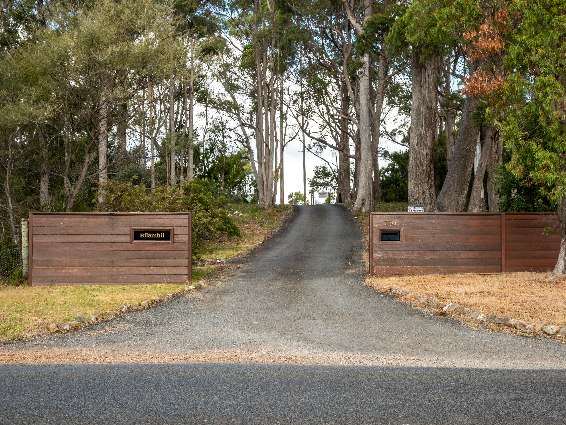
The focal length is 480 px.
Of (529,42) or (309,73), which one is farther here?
(309,73)

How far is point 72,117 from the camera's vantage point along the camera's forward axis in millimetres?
15389

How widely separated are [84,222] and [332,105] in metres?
26.0

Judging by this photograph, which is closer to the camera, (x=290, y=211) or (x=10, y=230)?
(x=10, y=230)

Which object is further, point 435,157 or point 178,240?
point 435,157

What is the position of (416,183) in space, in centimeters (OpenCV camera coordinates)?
(428, -91, 1518)

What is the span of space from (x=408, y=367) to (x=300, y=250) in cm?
1274

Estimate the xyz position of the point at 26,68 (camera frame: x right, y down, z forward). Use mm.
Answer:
(-7861, -4412, 14829)

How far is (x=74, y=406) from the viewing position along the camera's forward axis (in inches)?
148

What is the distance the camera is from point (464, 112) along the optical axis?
16.0 meters

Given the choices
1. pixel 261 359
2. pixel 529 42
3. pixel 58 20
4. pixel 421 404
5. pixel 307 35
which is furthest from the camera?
pixel 307 35

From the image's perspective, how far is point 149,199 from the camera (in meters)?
13.2

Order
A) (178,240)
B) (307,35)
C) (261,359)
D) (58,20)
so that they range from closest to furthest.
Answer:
(261,359), (178,240), (58,20), (307,35)

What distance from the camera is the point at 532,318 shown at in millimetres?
7005

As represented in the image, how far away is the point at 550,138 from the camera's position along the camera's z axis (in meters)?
9.43

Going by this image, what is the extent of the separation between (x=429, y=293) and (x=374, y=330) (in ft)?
9.19

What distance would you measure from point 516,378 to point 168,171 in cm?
1951

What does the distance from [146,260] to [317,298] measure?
14.3ft

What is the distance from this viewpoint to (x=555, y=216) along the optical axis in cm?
1119

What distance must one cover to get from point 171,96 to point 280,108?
1165 centimetres

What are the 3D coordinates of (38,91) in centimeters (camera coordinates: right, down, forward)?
(-706, -348, 1399)

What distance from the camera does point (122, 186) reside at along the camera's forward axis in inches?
521

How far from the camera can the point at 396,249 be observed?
11.8m
